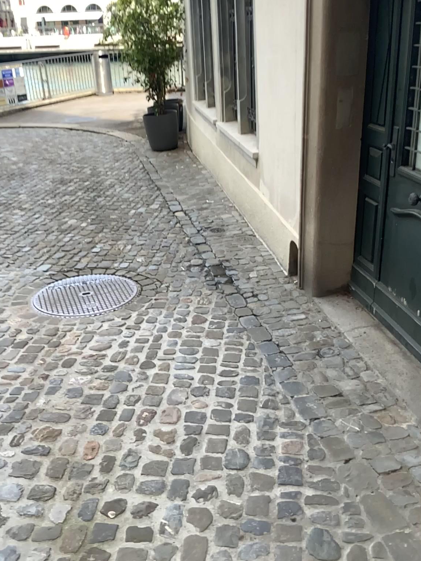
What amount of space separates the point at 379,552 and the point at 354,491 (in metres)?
0.28

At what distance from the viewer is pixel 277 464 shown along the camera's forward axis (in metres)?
2.31

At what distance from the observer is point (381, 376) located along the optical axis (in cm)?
286

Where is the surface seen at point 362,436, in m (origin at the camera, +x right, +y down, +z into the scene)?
(0.63, 0.65, 2.44)

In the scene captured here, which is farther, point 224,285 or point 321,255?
point 224,285

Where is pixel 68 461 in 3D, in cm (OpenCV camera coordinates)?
(-57, 72, 234)

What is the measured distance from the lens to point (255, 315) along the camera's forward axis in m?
3.55

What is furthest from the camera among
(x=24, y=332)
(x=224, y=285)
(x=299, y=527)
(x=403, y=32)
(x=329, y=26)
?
(x=224, y=285)

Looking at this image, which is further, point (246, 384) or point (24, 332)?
point (24, 332)

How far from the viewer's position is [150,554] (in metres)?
1.91

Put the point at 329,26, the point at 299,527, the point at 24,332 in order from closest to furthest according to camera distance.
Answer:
the point at 299,527 < the point at 329,26 < the point at 24,332

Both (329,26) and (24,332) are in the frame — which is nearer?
(329,26)

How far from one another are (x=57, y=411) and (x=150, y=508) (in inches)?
30.3

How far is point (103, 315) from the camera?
142 inches

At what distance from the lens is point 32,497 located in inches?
85.1

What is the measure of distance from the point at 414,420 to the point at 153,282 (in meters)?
2.10

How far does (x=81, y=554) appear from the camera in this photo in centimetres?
191

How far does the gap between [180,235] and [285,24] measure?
190 cm

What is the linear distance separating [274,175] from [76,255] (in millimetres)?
1686

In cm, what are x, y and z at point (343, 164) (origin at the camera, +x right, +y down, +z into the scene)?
(77, -68, 338)

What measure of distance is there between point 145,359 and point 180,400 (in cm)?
44

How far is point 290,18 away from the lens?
12.2 ft

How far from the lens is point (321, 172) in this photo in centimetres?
343
